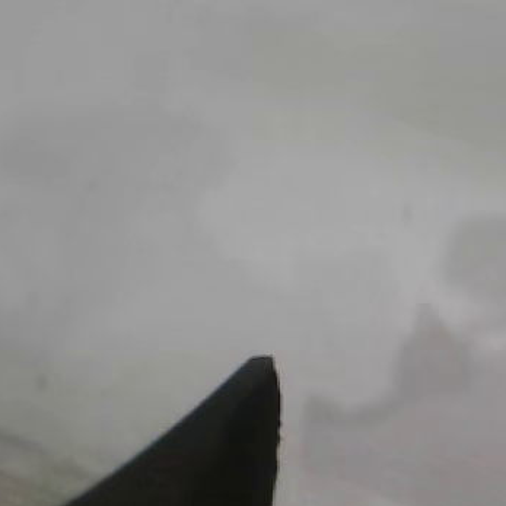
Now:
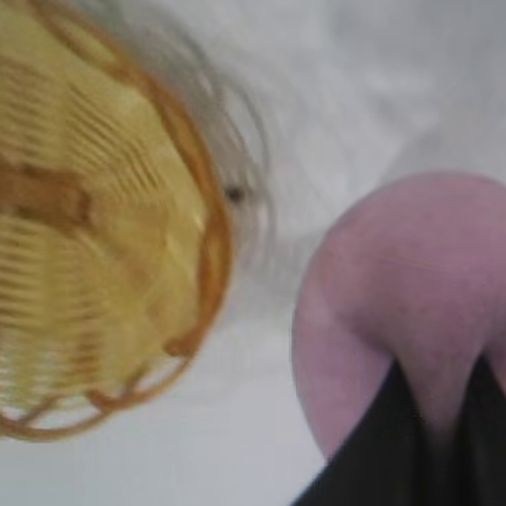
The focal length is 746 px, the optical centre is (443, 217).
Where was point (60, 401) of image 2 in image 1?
out of view
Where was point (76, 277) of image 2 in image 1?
out of view
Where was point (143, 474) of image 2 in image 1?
out of view
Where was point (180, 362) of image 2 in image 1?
out of view
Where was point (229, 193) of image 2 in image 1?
out of view
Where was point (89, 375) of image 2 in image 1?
out of view
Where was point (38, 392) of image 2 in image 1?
out of view
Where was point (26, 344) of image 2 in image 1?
out of view
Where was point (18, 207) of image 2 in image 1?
out of view
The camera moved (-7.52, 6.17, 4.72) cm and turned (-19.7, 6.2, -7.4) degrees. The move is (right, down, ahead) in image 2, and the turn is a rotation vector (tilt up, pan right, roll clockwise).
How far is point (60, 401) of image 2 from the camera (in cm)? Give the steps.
Same point in image 1: out of view, so can't triangulate
Depth by eye ≈ 20.8 cm
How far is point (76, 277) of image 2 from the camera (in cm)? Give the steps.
Same point in image 1: out of view, so can't triangulate
Depth by eye ≈ 21.6 cm
